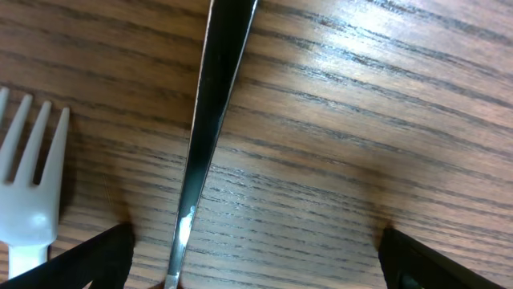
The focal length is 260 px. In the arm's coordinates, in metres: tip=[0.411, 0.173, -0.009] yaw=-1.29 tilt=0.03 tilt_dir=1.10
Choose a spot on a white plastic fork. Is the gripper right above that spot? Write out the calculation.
White plastic fork: at (29, 201)
Spot straight below the gripper: (254, 236)
Offset right in the picture ≈ -0.066 m
Offset up in the picture ≈ 0.023 m
Picture right, in the arm's axes = (cos(yaw), sin(yaw)) = (cos(-1.29), sin(-1.29)) = (0.277, -0.961)
Picture up, in the arm's axes = (-sin(yaw), cos(yaw)) = (0.961, 0.277)
Move = offset right × picture right + offset up × picture up = -0.066 × (0.277, -0.961) + 0.023 × (0.961, 0.277) = (0.004, 0.070) m
New position = tip + move = (0.411, 0.173) + (0.004, 0.070) = (0.415, 0.243) m
Length of the move = √(0.004² + 0.070²) = 0.070 m
Lined up (within 0.02 m)? 0.070 ≥ 0.02, so no
